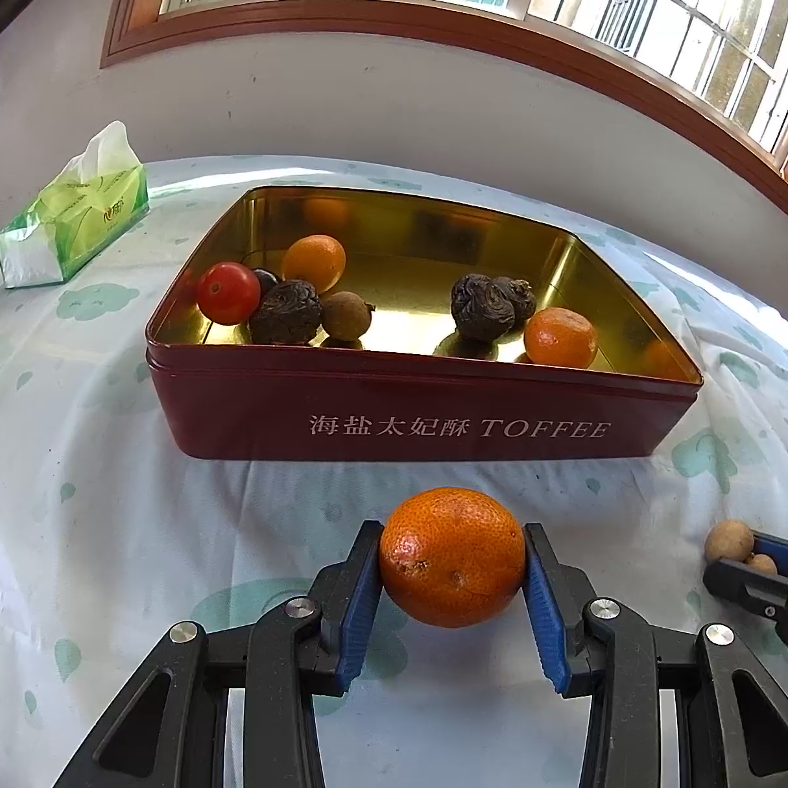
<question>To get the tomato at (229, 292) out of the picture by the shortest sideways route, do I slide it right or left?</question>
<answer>left</answer>
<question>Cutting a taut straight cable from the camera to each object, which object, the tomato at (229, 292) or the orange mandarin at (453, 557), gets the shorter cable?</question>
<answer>the orange mandarin</answer>
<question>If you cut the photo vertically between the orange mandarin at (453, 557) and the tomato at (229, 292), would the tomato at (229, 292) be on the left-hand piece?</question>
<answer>yes</answer>
